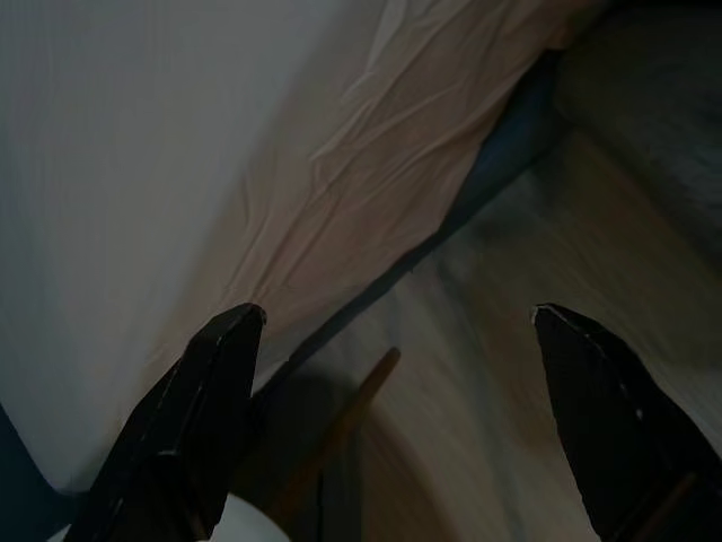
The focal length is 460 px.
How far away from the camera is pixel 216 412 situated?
0.081 meters

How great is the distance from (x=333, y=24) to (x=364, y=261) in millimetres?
216

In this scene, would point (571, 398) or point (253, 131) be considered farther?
point (253, 131)

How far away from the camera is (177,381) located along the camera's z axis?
0.257ft

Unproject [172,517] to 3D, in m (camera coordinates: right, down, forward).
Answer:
(-0.029, 0.038, 0.070)

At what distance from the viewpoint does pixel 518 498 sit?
624 mm

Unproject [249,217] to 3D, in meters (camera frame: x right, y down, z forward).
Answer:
(-0.058, -0.028, 0.235)

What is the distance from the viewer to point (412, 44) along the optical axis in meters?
0.187

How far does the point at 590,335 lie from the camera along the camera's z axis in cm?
8.8

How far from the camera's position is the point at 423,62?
0.198m

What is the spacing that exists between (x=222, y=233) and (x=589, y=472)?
0.202m

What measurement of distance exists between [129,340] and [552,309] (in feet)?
0.982

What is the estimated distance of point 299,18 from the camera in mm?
168

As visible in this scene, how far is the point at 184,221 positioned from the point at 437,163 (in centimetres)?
15.5

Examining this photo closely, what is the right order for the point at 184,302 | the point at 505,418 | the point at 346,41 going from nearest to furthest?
1. the point at 346,41
2. the point at 184,302
3. the point at 505,418

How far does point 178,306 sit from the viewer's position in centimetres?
28.1

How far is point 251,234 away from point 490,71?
0.150 metres

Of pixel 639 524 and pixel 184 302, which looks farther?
pixel 184 302

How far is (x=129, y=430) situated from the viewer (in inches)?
2.76

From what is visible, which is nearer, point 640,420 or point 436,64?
point 640,420

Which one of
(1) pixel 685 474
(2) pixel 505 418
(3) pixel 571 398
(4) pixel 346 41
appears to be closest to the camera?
(1) pixel 685 474

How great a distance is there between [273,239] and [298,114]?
85mm

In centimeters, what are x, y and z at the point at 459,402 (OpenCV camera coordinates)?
(14.7, 20.1, 70.4)
